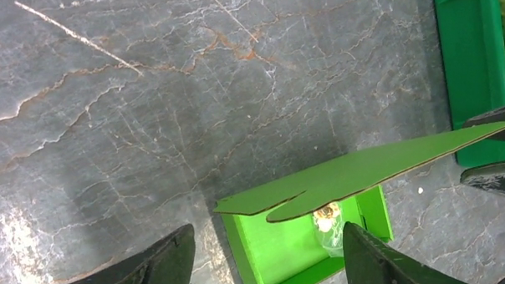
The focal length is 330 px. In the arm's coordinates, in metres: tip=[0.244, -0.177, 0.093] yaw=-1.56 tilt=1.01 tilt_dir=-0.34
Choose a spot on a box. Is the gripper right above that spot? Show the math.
Box: at (281, 261)
Spot straight below the gripper: (209, 225)
Gap right in the image ≈ 0.058 m
Gap up in the image ≈ -0.029 m
Image right, in the arm's axes = (cos(yaw), sin(yaw)) = (cos(-1.56), sin(-1.56)) = (0.011, -1.000)
Image up, in the arm's axes = (-sin(yaw), cos(yaw)) = (1.000, 0.011)
Move = gap right * image right + gap up * image up = 0.058 * (0.011, -1.000) + (-0.029) * (1.000, 0.011) = (-0.028, -0.058) m
New position = tip + move = (0.244, -0.177) + (-0.028, -0.058) = (0.216, -0.235) m
Distance to move = sqrt((-0.028)^2 + (-0.058)^2) = 0.064 m
Lined up (within 0.02 m)? 0.064 >= 0.02, so no
